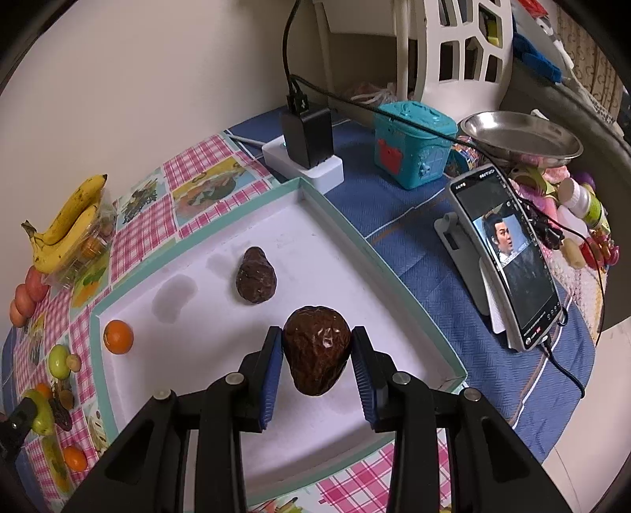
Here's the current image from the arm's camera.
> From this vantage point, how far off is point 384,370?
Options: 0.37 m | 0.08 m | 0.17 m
0.08 m
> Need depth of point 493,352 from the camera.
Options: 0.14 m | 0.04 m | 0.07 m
0.14 m
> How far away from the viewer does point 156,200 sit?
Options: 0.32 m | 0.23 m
0.32 m
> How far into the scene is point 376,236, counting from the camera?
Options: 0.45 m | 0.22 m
0.22 m
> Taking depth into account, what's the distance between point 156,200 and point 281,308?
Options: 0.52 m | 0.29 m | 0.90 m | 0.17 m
0.29 m
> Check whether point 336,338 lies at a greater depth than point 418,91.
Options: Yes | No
No
